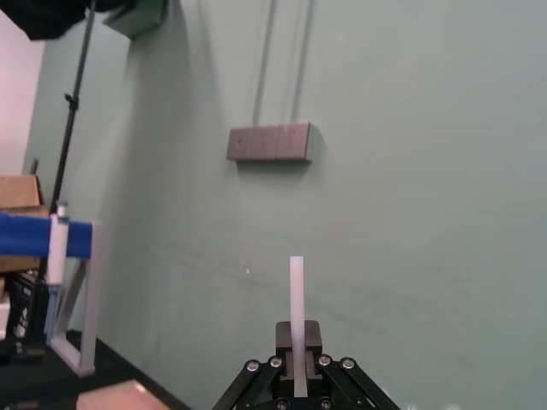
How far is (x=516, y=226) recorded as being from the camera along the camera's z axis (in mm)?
532

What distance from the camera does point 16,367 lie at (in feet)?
1.99

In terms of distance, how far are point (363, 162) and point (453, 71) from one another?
23.5 cm

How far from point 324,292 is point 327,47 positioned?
1.895ft

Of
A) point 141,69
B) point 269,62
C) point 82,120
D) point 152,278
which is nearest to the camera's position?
point 269,62

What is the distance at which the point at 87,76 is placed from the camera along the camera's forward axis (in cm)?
175.4

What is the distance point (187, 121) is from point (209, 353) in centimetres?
72.9

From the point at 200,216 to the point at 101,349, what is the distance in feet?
1.44

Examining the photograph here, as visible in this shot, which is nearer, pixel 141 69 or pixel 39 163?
pixel 141 69

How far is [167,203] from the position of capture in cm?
114.4

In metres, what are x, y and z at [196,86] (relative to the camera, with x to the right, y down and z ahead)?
(-0.256, -0.395, 1.131)

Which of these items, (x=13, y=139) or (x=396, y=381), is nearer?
(x=396, y=381)

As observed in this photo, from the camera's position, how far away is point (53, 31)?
1.19 m

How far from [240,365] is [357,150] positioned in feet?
1.97

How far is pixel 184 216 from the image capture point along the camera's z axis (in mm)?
1076

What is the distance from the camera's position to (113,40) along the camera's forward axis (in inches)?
63.44

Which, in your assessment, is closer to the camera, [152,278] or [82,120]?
[152,278]

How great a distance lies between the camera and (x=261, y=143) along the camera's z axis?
0.86 m

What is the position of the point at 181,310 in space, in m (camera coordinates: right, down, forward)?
(-0.280, 0.321, 1.022)

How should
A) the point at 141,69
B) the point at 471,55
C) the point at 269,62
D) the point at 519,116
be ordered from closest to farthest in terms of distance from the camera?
the point at 519,116 < the point at 471,55 < the point at 269,62 < the point at 141,69

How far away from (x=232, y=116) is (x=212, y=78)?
0.618 feet

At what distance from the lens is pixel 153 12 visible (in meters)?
1.33

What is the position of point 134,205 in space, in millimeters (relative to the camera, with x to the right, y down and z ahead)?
(-528, 0, 1282)
